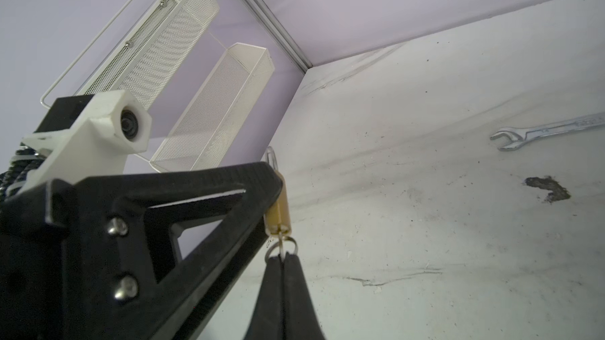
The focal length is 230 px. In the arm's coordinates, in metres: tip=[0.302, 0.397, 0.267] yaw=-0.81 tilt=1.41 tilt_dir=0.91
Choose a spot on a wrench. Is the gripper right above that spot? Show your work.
Wrench: at (519, 136)
Where the gripper would land: (278, 267)
Gap right in the image ≈ 0.163 m
Gap up in the image ≈ 0.158 m
Image right, in the arm's axes = (cos(yaw), sin(yaw)) = (cos(-0.81), sin(-0.81)) = (0.689, -0.724)
Image up, in the arm's axes = (-sin(yaw), cos(yaw)) = (0.724, 0.689)
Move = gap right * image right + gap up * image up = 0.163 * (0.689, -0.724) + 0.158 * (0.724, 0.689) = (0.227, -0.009) m
Goal = tip + move = (0.302, 0.397) + (0.227, -0.009) = (0.529, 0.388) m
Length of the move = sqrt(0.227^2 + (-0.009)^2) = 0.227 m
Lined up (within 0.02 m)? 0.227 >= 0.02, so no
